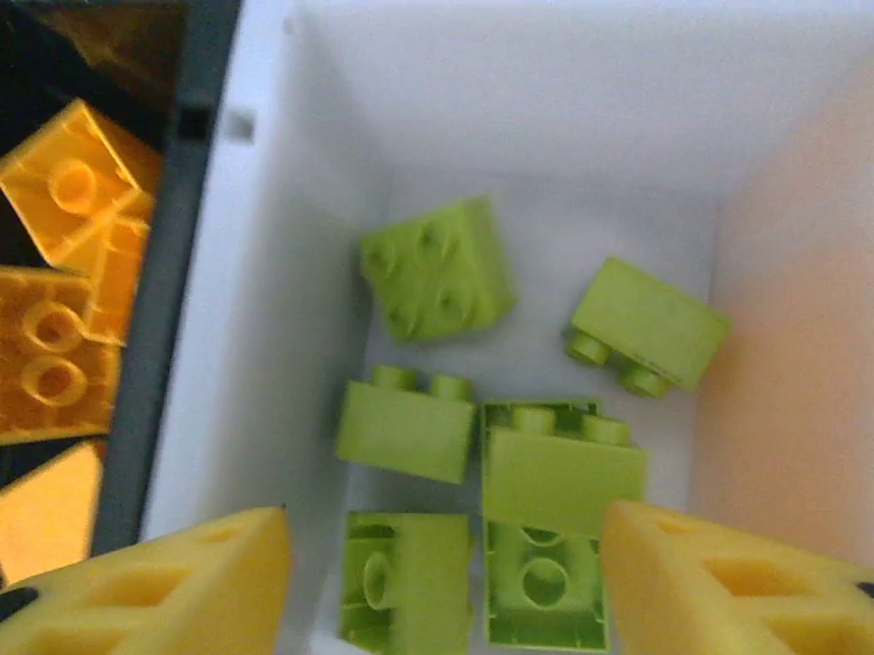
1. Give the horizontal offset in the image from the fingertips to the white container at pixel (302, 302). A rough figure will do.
Left: 0.03m.
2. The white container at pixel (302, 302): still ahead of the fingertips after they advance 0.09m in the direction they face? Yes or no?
No.
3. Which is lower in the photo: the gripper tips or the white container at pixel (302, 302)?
The gripper tips.
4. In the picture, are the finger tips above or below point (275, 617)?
Above.
